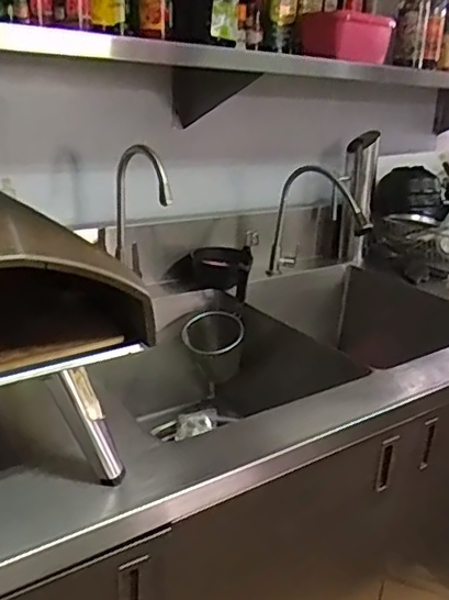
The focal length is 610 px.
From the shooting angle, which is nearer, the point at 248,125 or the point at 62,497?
the point at 62,497

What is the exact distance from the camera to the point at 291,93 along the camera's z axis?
4.920 feet

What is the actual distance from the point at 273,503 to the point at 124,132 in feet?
3.118

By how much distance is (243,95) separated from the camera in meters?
1.478

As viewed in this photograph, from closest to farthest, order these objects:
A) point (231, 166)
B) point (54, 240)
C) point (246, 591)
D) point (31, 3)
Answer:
point (54, 240) < point (31, 3) < point (246, 591) < point (231, 166)

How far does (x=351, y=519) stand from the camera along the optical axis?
1.478m

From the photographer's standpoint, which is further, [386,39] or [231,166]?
[231,166]

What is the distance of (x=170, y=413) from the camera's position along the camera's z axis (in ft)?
4.374

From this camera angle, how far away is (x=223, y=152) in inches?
61.90

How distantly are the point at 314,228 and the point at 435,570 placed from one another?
3.526 feet

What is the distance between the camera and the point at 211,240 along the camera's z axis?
5.467ft

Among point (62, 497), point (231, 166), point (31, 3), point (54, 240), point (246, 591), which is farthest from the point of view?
point (231, 166)

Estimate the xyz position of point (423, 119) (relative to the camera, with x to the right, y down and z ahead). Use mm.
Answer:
(686, -621, 2119)

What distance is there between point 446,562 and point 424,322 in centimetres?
75.6

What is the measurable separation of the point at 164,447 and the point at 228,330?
0.384m

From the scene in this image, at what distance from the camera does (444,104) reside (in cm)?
203.7

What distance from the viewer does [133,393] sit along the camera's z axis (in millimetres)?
1584

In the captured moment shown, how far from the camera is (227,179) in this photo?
1605mm

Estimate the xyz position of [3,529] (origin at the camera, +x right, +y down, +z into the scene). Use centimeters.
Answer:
(-26.2, 27.2, 73.0)

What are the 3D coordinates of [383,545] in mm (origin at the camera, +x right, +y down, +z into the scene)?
(404, 624, 1515)

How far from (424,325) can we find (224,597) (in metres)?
0.835

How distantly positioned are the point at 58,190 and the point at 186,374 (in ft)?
1.779
